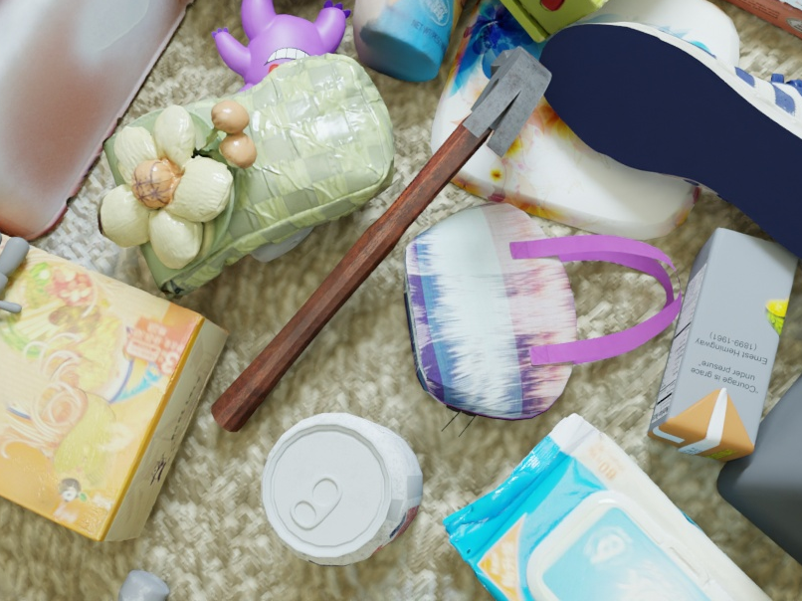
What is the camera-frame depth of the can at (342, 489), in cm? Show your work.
Opposite edges: (261, 489), (422, 489)
True size parallel to the image plane ≈ 9.2 cm
Size in the image = 422 - 261 = 161 px
Focal length ≈ 910 px
Depth = focal length × true size / size in the image = 910 × 9.2 / 161 = 52.0 cm
